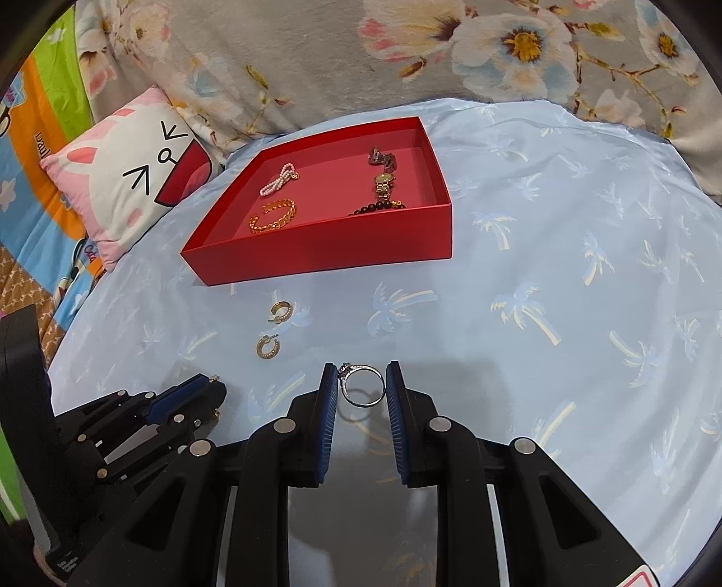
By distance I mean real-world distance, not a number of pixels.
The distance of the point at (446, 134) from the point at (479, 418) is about 0.36 m.
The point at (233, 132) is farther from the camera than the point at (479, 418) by 0.38 m.
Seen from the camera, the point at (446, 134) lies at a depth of 0.33 m.
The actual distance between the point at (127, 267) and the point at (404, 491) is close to 0.53 m.
